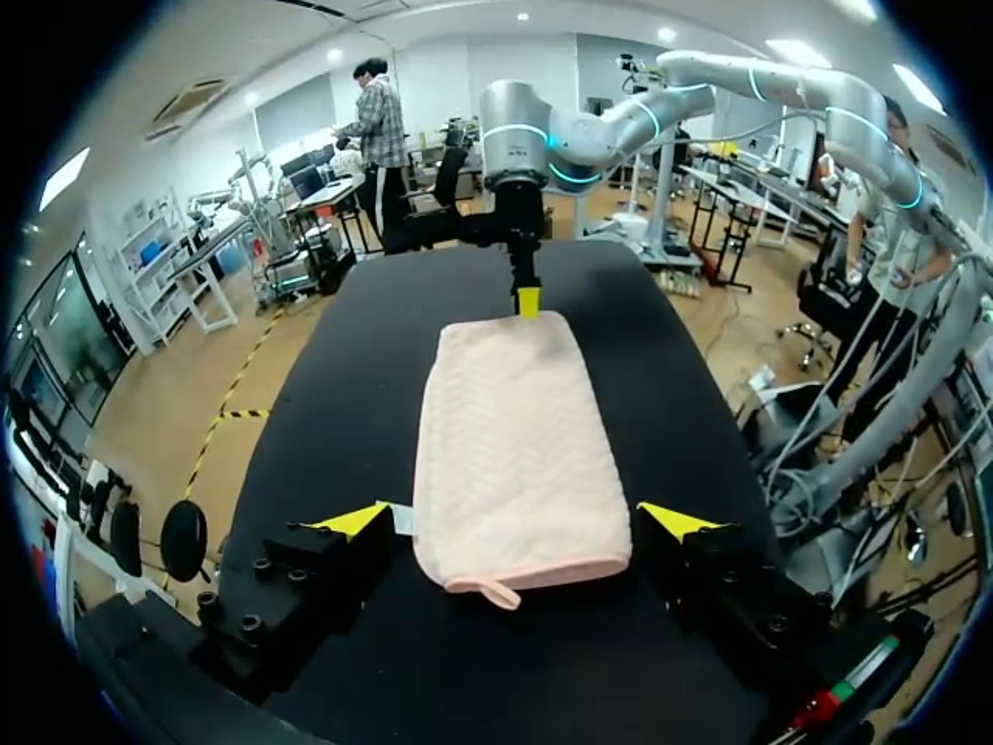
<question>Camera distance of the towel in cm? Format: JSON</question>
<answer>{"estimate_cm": 31.7}</answer>
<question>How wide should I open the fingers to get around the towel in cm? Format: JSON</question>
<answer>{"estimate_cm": 20.3}</answer>
